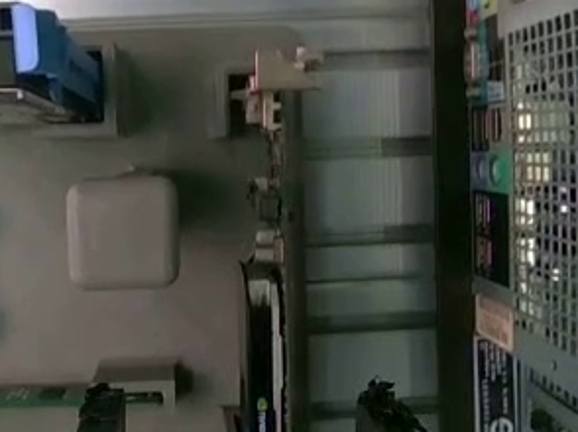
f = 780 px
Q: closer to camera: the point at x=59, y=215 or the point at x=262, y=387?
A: the point at x=262, y=387
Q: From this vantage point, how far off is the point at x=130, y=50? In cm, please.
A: 33.1 centimeters
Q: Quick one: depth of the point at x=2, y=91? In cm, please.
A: 18.4 centimeters
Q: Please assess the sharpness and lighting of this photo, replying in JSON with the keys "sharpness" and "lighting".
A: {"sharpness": "somewhat soft, with fine details blurred", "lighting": "dim and muted overall"}
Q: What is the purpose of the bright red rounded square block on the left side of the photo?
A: The rounded square block on the left is grey rather than bright red, and its purpose is not evident from the photo.
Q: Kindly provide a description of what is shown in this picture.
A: The picture shows a grey work surface with a rounded square block, a blue plastic part and electronic components, beside slatted panels and a perforated metal computer case with coloured ports, with dark gripper tips at the bottom edge.
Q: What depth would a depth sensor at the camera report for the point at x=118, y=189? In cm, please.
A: 19.9 centimeters
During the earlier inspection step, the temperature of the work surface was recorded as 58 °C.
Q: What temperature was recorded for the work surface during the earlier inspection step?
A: The recorded temperature of the work surface was 58 °C.
